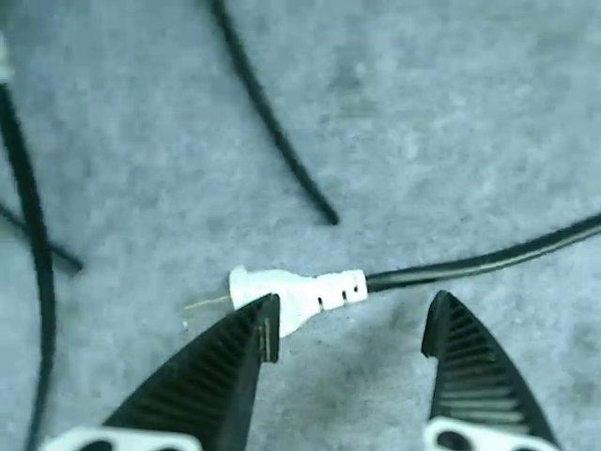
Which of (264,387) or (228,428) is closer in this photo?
(228,428)

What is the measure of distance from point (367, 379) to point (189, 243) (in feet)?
0.246

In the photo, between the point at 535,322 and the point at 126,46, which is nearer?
the point at 126,46

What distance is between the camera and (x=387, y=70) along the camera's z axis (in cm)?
11.3

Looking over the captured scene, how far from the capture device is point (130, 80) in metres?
0.113

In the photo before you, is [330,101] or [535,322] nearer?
[330,101]

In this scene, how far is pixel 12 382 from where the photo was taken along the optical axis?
0.454 feet

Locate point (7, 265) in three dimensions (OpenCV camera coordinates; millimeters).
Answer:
(-88, 11, 123)

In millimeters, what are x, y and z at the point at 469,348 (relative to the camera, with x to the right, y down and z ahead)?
(37, 28, 99)

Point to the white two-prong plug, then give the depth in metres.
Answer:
(292,290), 0.133 metres

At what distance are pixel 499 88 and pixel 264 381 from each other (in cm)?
11.4

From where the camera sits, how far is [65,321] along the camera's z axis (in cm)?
13.5

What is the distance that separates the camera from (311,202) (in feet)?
0.410

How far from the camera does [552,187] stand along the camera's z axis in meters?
0.124

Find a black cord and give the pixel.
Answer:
(488,260)

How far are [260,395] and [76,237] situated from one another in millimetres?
77

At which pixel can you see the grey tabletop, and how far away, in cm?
[451,113], 11.7 cm

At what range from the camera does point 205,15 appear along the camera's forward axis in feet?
0.353

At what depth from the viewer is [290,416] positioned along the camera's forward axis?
146 millimetres

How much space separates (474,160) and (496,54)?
28 millimetres
